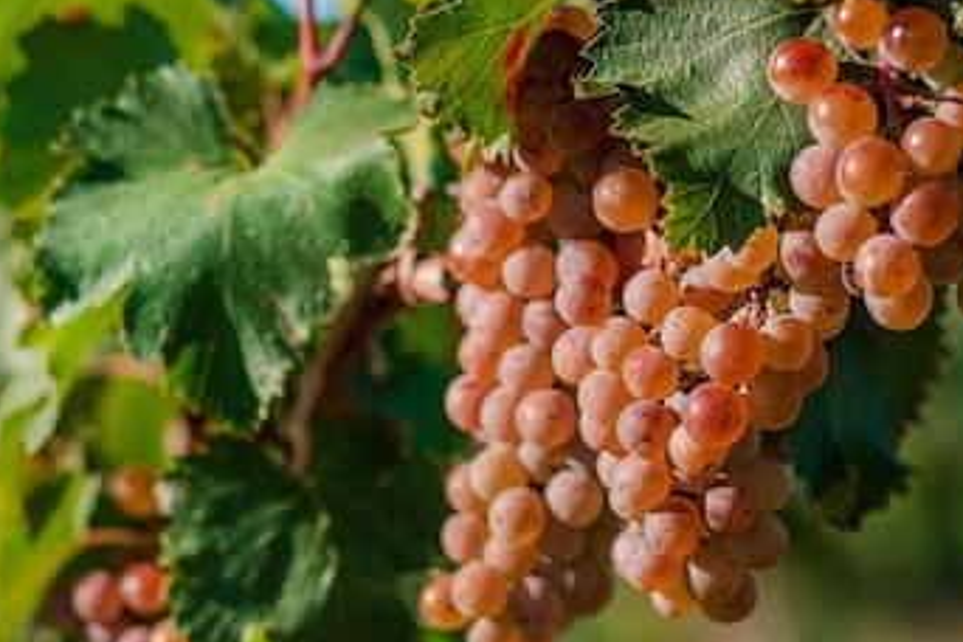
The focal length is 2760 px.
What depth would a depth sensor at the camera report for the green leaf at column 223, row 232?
65.3cm

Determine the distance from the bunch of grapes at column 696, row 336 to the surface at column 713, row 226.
2.4cm

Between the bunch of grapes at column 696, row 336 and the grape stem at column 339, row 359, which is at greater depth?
The grape stem

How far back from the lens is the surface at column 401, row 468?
70.8cm

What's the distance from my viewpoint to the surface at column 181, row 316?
65.1cm

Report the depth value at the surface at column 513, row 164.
62.6cm

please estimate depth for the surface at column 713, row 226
56.9cm

